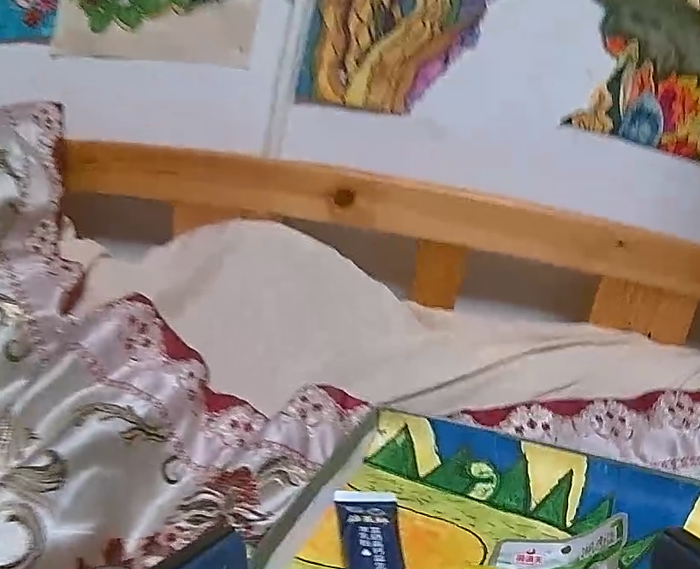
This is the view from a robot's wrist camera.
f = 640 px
**Question:** Give the depth of the painted board near (530,477) relative to the camera.
**Answer:** about 45.0 centimetres

**Question:** What's the camera's distance to the wooden bed rail near (358,206)?
**Answer:** about 62.3 centimetres

**Question:** How far into the scene is pixel (640,369), counting from the camera?
**Answer:** about 54.6 centimetres

